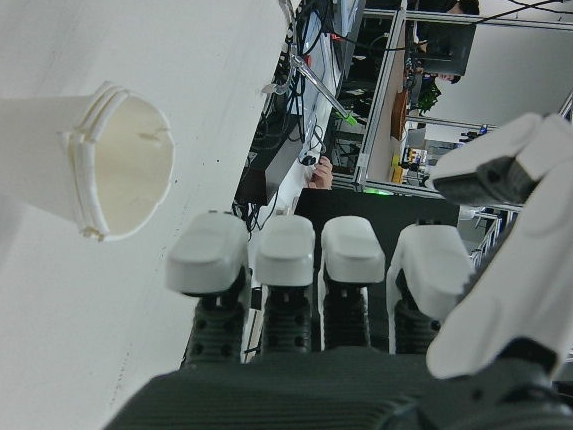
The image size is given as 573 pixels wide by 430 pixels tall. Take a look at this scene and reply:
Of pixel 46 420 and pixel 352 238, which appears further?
pixel 46 420

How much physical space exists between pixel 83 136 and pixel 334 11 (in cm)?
94.6

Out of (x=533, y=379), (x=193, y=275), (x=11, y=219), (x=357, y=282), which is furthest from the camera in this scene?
(x=11, y=219)

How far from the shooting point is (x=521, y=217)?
3.62 inches

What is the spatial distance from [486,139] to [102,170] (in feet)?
0.814

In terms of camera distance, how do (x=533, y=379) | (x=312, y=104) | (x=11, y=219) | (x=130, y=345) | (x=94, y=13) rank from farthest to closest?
1. (x=312, y=104)
2. (x=130, y=345)
3. (x=94, y=13)
4. (x=11, y=219)
5. (x=533, y=379)

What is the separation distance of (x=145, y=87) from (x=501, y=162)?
0.402 metres

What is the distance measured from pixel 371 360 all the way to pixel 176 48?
1.511 ft

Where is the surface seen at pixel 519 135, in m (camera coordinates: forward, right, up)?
(0.108, 0.055, 0.019)

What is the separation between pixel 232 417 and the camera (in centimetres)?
7.7

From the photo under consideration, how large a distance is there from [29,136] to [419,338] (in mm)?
222

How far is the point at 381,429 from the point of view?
7.2 cm

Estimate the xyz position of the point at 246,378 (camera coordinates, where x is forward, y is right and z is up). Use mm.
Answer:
(86, -7, -31)

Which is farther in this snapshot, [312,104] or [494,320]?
[312,104]

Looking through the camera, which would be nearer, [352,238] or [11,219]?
[352,238]

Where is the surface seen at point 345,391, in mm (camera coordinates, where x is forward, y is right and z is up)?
(82, 11, -32)

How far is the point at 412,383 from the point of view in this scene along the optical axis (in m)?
0.085

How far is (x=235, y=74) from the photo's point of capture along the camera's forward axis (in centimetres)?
63.3

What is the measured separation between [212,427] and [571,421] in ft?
0.177

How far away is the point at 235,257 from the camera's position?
0.435 ft

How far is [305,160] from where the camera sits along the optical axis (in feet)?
3.924

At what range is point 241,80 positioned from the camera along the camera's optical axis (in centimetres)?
65.3

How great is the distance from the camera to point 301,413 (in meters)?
0.076
